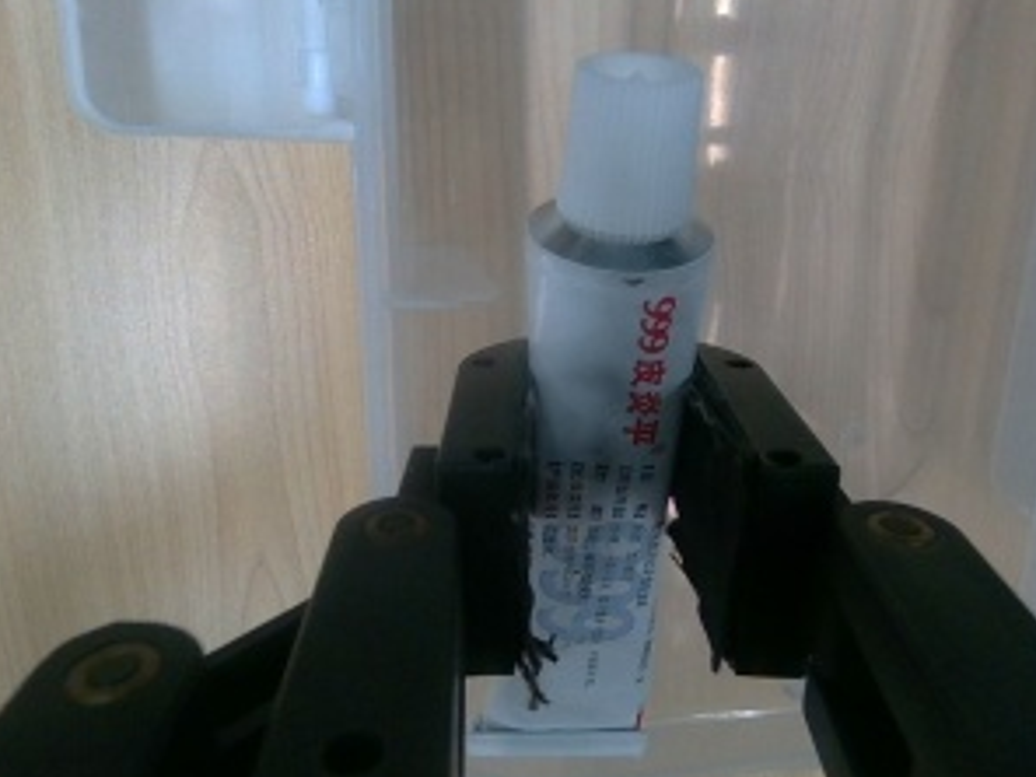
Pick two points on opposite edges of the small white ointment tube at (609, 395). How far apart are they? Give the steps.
Physical size ≈ 1.8 cm
Endpoints: (534, 388), (681, 402)
Size in pixels = √((681 - 534)² + (402 - 388)²) = 148 px
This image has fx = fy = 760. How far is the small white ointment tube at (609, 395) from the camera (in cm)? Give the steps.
Distance = focal length × physical size / size in pixels = 760 × 1.8 / 148 = 9.2 cm
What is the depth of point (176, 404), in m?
0.224
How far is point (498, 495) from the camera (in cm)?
7.6
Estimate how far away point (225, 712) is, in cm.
6.3
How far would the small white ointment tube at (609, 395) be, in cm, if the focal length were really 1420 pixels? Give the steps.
Distance = focal length × physical size / size in pixels = 1420 × 1.8 / 148 = 17.3 cm
